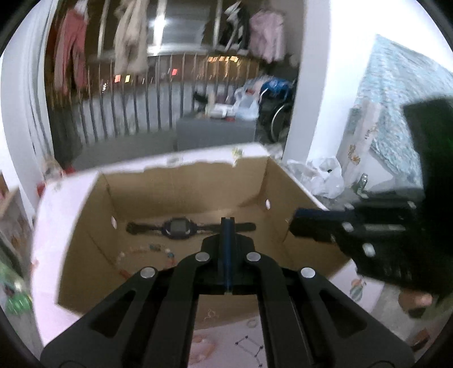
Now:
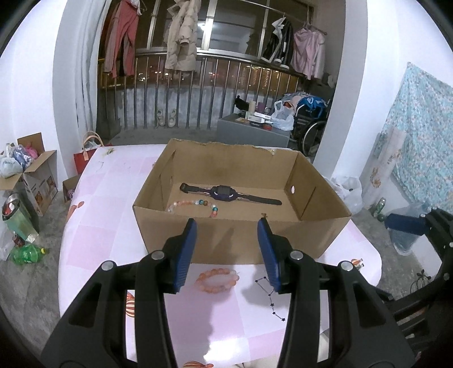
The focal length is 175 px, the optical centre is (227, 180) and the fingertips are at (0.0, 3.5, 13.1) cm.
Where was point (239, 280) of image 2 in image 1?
[216, 346]
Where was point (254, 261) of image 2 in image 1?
[230, 321]
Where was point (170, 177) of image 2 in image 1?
[111, 218]
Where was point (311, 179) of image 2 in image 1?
[287, 189]
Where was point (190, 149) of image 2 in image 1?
[127, 181]
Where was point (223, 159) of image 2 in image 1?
[171, 185]
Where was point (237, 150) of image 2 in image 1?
[186, 171]
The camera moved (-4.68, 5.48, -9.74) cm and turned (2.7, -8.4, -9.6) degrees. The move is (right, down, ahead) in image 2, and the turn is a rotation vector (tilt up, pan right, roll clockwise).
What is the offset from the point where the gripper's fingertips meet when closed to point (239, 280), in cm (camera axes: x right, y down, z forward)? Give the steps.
Match in image 1: (216, 346)
Lens distortion: too large to triangulate
Depth by eye: about 22.8 cm
Right of the camera: about 1.9 cm
Down from the camera: about 14.9 cm
From the fingertips = (right, down, depth) - fingertips = (1.9, 14.9, 22.8) - (0.0, 3.5, 13.1) = (1.9, 11.4, 9.7) cm
Is that point where the fingertips would close? no
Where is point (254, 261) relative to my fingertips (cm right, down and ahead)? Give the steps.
Match in image 1: (230, 321)
Lens distortion: too large to triangulate
Depth by eye: about 24.7 cm
Right of the camera: about 4.2 cm
Down from the camera: about 12.7 cm
From the fingertips = (right, down, depth) - fingertips = (4.2, 12.7, 24.7) - (0.0, 3.5, 13.1) = (4.2, 9.2, 11.6) cm
Is that point where the fingertips would close? no
